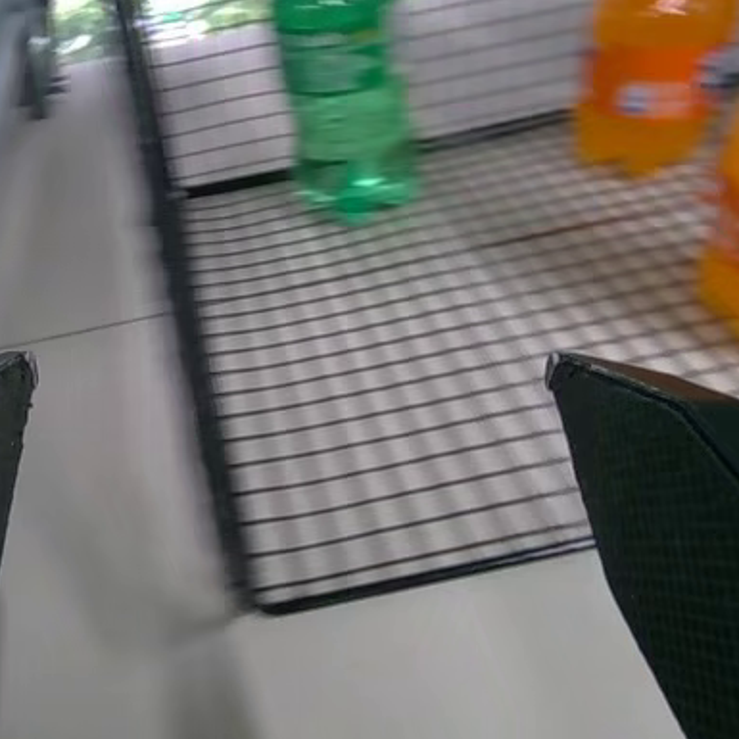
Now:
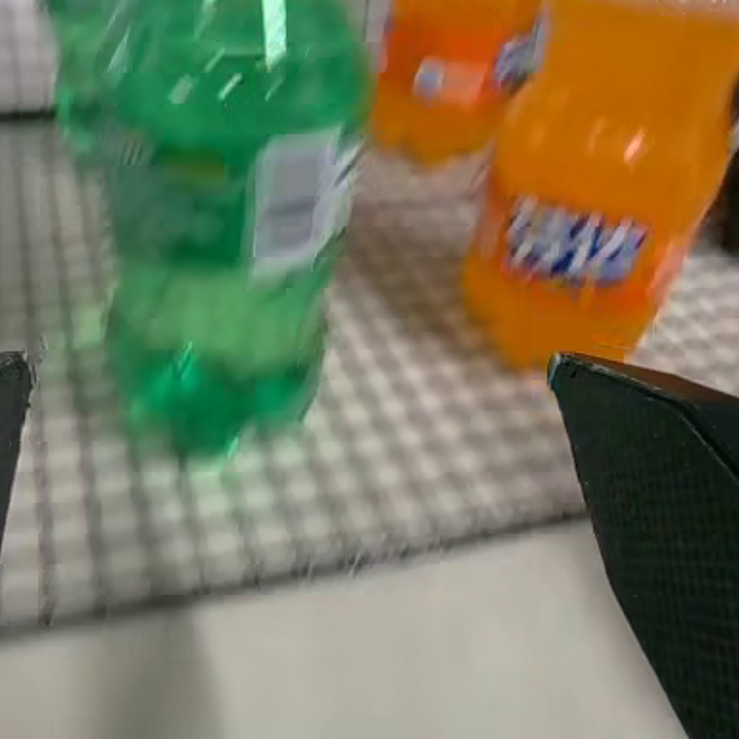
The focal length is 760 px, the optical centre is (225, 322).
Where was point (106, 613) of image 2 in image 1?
[424, 576]
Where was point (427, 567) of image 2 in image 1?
hidden
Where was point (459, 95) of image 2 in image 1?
[665, 111]
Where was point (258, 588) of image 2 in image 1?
[551, 554]
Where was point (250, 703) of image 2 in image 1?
[564, 644]
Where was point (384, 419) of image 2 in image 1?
hidden
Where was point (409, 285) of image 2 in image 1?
[641, 290]
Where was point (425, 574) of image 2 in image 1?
hidden
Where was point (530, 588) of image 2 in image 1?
out of view
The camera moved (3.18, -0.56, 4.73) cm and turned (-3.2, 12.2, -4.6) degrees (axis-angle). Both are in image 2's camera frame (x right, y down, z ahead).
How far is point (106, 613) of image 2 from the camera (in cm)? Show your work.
Same point in image 1: (424, 576)
Lens distortion: small
Corrected for the turn = (424, 576) rotated by (3.2, -12.2, 4.6) degrees = (238, 531)
Shift in x = 238 - 106 = 132 px
Pixels from centre = 238 - 225 = 13 px
Depth = (focal length × move right - pixels from centre × move ahead) / shift = (760 × 3.18 - 13 × 4.73) / 132 = (2416.8 - 61.49) / 132 = 2355.31 / 132 = 17.8 cm
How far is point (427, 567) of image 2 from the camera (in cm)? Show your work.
Same point in image 1: hidden, so can't triangulate
Depth by eye ≈ 18.8 cm
